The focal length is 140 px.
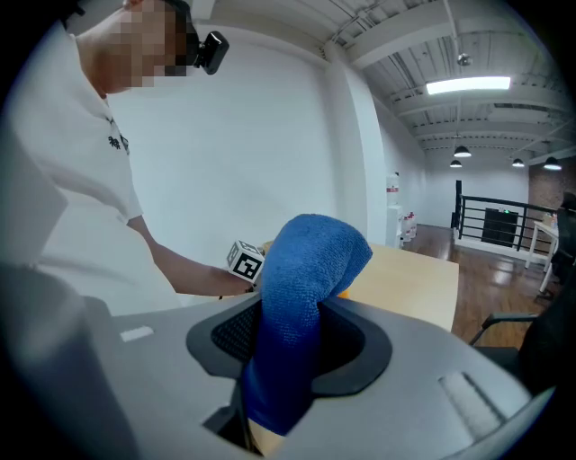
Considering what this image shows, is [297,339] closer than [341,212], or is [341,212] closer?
[297,339]

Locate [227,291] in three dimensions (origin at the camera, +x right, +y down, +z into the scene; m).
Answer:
(-0.151, 0.154, 0.296)

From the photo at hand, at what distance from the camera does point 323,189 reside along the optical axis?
114.9cm

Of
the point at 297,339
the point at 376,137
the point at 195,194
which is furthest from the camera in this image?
the point at 376,137

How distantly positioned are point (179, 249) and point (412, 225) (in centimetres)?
363.1

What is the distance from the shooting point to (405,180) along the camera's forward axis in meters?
2.437

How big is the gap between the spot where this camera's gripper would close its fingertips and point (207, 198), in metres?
0.746

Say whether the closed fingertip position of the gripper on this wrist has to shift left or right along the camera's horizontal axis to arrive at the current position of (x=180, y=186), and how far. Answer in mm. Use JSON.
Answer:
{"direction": "left", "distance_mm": 557}

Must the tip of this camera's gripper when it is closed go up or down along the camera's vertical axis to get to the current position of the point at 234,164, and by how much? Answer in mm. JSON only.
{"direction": "up", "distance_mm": 424}

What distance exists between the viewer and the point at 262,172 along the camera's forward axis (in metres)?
0.828

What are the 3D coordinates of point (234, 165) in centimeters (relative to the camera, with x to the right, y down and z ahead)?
(-32.3, -36.6, 72.2)

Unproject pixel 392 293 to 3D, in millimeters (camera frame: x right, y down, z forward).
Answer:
(398, 252, 421)

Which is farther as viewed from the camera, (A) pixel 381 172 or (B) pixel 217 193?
(A) pixel 381 172

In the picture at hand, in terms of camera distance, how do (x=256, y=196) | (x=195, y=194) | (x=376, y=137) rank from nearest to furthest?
(x=195, y=194), (x=256, y=196), (x=376, y=137)

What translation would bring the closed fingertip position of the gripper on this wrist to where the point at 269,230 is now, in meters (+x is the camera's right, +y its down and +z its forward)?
(-0.129, -0.038, 0.806)

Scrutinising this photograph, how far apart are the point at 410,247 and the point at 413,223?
0.575 m

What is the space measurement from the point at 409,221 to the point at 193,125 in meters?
3.387

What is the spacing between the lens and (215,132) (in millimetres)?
623

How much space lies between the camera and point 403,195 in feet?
7.906

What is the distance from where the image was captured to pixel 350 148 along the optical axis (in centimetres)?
112.7

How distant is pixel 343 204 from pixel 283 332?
1417 mm

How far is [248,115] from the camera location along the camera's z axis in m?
0.705

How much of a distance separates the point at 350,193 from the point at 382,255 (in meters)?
0.774

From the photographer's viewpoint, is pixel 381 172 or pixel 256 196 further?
pixel 381 172

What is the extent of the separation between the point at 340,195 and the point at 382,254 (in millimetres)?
768

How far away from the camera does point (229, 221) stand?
2.482 ft

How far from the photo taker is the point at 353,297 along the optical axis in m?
0.452
